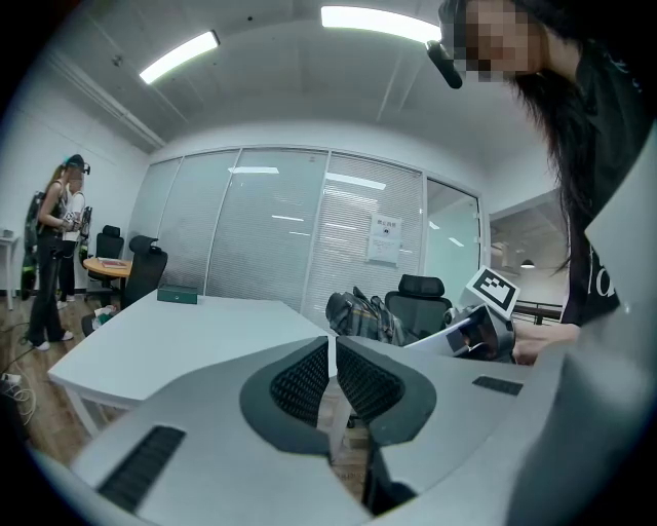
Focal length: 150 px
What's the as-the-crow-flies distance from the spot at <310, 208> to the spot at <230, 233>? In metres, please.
about 0.869 m
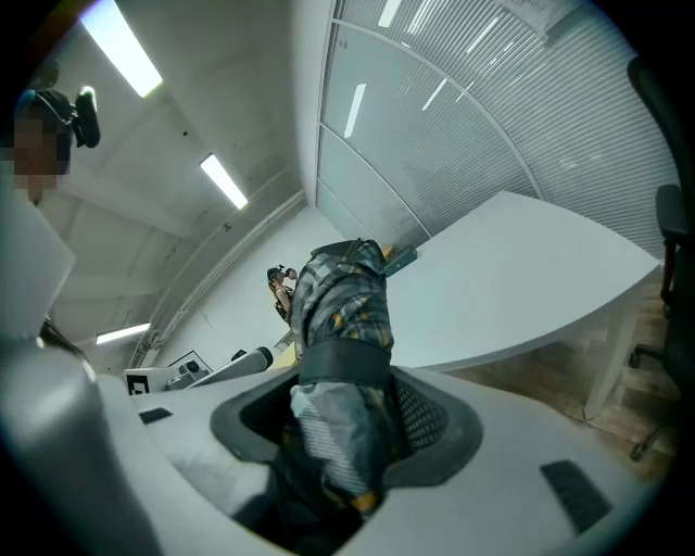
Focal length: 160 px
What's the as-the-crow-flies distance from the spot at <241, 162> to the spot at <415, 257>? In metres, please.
about 3.270 m
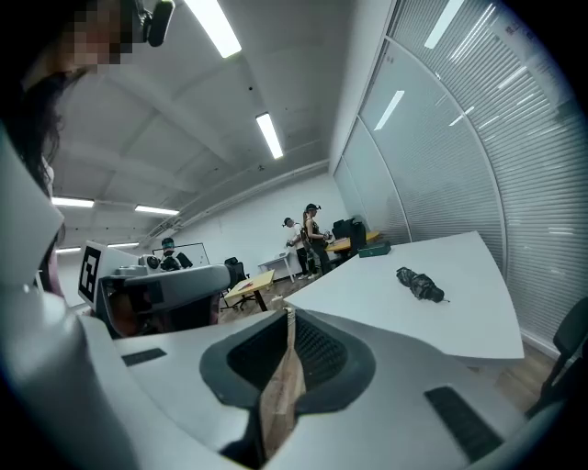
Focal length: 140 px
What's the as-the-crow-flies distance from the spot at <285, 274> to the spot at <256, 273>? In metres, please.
about 0.802 m
